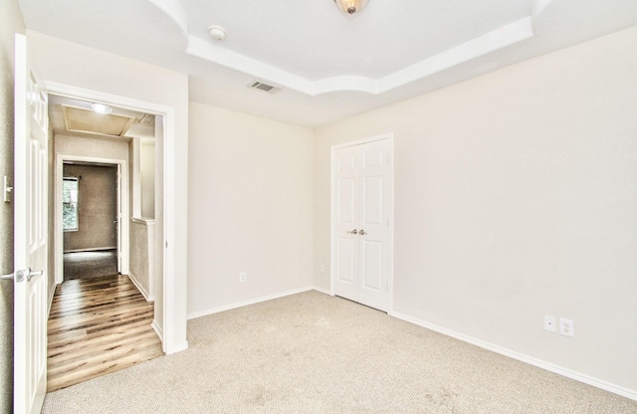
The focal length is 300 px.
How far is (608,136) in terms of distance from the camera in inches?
82.6

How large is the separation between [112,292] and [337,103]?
4.19m

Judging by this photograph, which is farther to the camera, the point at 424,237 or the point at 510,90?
the point at 424,237

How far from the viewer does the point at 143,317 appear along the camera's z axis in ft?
11.3

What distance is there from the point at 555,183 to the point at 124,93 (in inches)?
136

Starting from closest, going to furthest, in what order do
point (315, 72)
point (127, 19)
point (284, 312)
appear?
point (127, 19)
point (315, 72)
point (284, 312)

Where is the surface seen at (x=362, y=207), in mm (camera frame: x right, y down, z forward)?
(568, 6, 3836)

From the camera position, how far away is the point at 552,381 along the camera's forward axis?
2180 millimetres

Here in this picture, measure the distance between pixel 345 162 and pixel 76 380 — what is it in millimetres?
3426

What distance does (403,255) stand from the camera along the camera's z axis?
336cm

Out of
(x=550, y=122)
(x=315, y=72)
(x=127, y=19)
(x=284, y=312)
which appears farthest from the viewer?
(x=284, y=312)

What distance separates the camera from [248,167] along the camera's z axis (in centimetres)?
391

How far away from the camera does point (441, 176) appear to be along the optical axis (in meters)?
3.04

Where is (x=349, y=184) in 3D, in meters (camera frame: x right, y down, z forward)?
(0.42, -0.30, 4.03)

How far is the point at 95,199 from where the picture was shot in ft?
28.2

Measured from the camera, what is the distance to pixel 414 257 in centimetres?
326

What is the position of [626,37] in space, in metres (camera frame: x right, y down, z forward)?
(2.10, -1.16, 2.04)

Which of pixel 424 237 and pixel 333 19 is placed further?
pixel 424 237

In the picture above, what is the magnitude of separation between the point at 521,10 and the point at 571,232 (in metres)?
1.63

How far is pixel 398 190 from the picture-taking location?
342 centimetres

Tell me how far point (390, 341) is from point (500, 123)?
2.20 metres

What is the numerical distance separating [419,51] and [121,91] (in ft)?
8.09

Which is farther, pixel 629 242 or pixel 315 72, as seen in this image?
pixel 315 72
